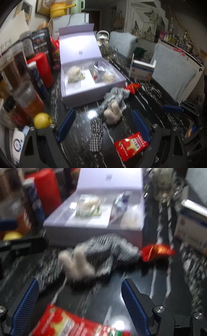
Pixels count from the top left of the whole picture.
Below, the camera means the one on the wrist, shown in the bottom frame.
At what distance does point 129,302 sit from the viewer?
0.108m

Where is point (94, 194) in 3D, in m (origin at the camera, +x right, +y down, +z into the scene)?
(-0.026, -0.193, 0.454)

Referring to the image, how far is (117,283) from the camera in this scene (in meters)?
0.248

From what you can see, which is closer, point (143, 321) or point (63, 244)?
point (143, 321)

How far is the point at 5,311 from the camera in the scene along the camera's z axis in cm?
7.1

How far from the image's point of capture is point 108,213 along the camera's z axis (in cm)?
42.2

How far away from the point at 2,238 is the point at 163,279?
1.433ft

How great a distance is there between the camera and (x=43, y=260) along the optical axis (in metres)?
0.302

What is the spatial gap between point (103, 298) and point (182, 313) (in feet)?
0.438

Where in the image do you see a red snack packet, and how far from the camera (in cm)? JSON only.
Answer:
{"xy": [83, 333], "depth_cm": 17.4}

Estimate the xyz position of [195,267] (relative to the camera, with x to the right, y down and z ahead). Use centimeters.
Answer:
(19.0, 3.4, 25.0)

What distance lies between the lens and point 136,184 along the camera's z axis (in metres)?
0.414

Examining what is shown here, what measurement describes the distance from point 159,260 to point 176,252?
52 mm

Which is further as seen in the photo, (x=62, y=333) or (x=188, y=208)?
(x=188, y=208)

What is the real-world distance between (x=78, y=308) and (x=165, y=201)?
0.452m

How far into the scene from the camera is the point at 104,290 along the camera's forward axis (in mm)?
238

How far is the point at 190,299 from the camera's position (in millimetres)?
205

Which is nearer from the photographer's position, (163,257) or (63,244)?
(163,257)
